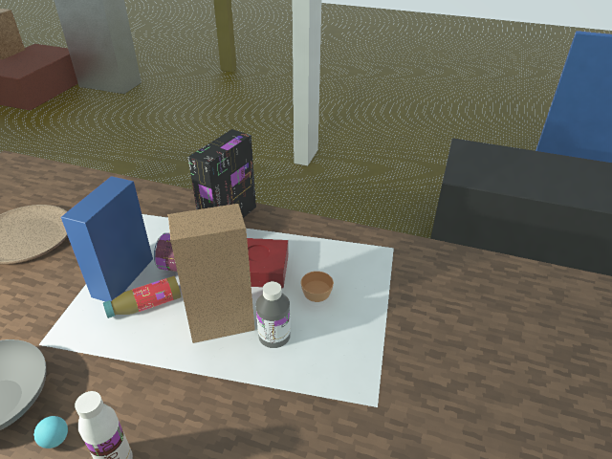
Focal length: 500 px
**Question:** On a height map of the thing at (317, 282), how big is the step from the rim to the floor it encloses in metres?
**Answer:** 0.02

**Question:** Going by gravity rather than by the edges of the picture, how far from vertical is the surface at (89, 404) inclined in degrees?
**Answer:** 90

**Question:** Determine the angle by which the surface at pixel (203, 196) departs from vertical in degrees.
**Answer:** 0

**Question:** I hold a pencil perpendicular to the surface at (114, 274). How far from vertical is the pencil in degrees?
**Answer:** 90

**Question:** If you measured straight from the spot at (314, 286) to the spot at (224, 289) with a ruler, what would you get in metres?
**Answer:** 0.22

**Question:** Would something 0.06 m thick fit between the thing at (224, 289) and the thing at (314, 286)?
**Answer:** Yes

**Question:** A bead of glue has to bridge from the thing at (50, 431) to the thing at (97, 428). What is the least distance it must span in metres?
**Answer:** 0.06

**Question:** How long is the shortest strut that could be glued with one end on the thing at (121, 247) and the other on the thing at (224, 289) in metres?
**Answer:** 0.15

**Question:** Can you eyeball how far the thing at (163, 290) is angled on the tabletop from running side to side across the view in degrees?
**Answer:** 27

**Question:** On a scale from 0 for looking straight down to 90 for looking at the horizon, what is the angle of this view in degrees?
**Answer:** 51

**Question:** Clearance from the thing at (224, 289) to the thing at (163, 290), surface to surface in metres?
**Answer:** 0.04

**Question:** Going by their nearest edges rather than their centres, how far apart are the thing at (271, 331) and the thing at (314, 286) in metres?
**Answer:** 0.07

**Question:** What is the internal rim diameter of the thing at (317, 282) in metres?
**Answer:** 0.06

